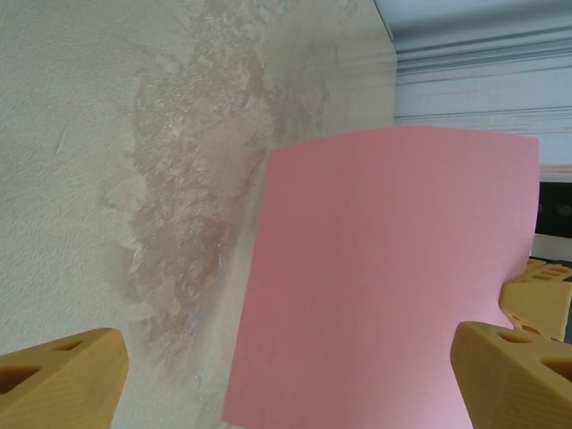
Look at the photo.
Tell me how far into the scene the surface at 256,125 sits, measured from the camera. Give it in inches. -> Roughly 10.6 in
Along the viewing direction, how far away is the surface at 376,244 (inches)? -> Roughly 8.0 in
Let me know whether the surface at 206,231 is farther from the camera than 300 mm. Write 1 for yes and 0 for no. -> 0
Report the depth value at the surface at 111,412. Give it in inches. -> Roughly 3.5 in
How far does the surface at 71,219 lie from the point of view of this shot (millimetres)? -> Roughly 148 mm
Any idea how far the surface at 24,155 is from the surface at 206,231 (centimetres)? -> Roughly 11.2 cm
